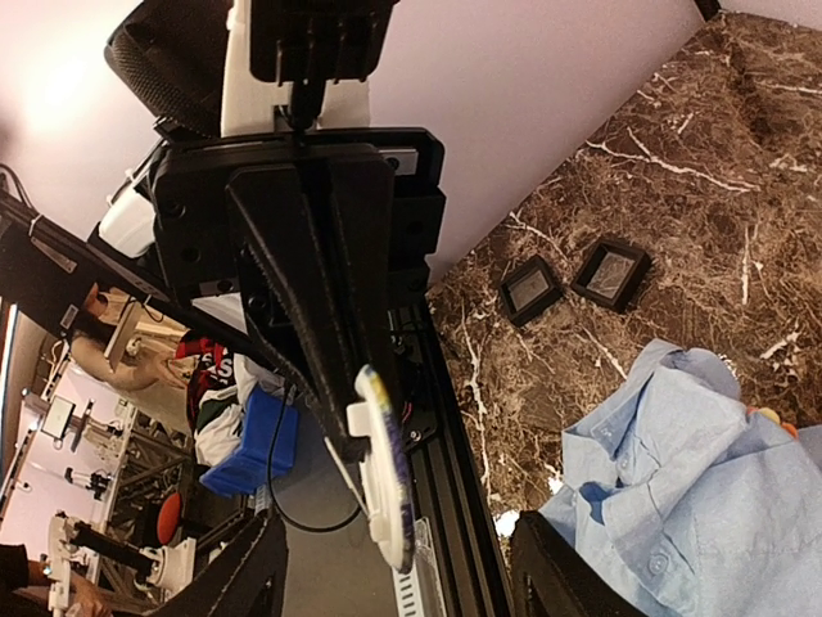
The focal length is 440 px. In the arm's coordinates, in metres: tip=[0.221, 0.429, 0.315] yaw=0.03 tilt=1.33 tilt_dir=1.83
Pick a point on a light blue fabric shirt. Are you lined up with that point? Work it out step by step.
Light blue fabric shirt: pixel (689, 500)
Going straight down, the gripper lands at: (641, 577)
Error right in the picture ≈ 0.041 m
Error up in the picture ≈ 0.029 m
Picture right, in the arm's axes = (cos(yaw), sin(yaw)) = (cos(0.03), sin(0.03)) = (1.000, 0.030)
Picture up, in the arm's axes = (-sin(yaw), cos(yaw)) = (-0.030, 1.000)
Move = error right × picture right + error up × picture up = 0.041 × (1.000, 0.030) + 0.029 × (-0.030, 1.000) = (0.040, 0.030) m
Target = tip + move = (0.221, 0.429) + (0.040, 0.030) = (0.261, 0.459) m
Length of the move = √(0.040² + 0.030²) = 0.050 m
Lined up (within 0.02 m)? 0.050 ≥ 0.02, so no
